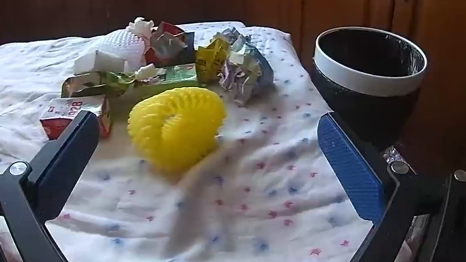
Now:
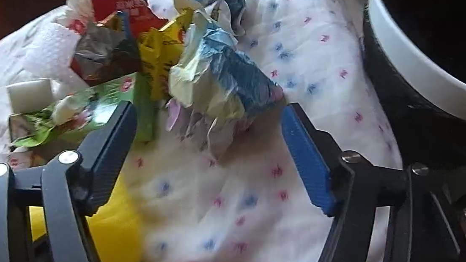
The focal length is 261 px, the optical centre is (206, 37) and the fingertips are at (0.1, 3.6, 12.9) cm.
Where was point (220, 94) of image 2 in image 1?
[254, 62]
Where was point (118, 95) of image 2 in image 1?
[183, 72]
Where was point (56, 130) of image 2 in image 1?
[133, 83]
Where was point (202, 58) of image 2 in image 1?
[246, 49]
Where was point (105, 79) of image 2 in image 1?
[169, 65]
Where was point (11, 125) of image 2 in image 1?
[68, 84]
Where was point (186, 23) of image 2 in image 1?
[225, 45]
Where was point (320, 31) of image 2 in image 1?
[289, 63]
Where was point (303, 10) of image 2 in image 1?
[279, 56]
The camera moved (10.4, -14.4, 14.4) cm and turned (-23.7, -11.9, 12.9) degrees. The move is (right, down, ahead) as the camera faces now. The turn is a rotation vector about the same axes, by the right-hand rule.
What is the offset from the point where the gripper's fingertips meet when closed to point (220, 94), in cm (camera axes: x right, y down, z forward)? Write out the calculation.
In image 1: (254, 62)
Lens distortion: small
Without the rotation = (254, 62) rotated by (23.7, 11.9, -12.9) degrees = (310, -71)
Shift in y = -71 - 94 = -165 px
Pixels from centre = -71 - 37 = -108 px
Depth = (focal length × move down - pixels from centre × move ahead) / shift = (261 × (-14.4) - (-108) × 14.4) / (-165) = (-3758.4 - (-1555.2)) / (-165) = -2203.2 / (-165) = 13.4 cm
Right of the camera = (x - centre x) × depth / focal length = (220 - 206) × 13.4 / 261 = 0.7 cm
Down from the camera = (y - centre y) × depth / focal length = (94 - 37) × 13.4 / 261 = 2.9 cm
Offset = (right, down, depth) - fingertips = (0.7, 2.9, 13.4) - (0.1, 3.6, 12.9) = (0.6, -0.7, 0.5) cm
Would the fingertips close on that exact spot? maybe
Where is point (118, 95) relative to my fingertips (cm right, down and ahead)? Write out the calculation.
In image 1: (183, 72)
Lens distortion: small
Without the rotation = (183, 72) rotated by (23.7, 11.9, -12.9) degrees = (234, -40)
Shift in y = -40 - 95 = -135 px
Pixels from centre = -40 - 37 = -77 px
Depth = (focal length × move down - pixels from centre × move ahead) / shift = (261 × (-14.4) - (-77) × 14.4) / (-135) = (-3758.4 - (-1108.8)) / (-135) = -2649.6 / (-135) = 19.6 cm
Right of the camera ≈ -7.0 cm
Down from the camera ≈ 4.6 cm
Offset = (right, down, depth) - fingertips = (-7.0, 4.6, 19.6) - (0.1, 3.6, 12.9) = (-7.1, 1.0, 6.7) cm
Would the fingertips close on that exact spot? no
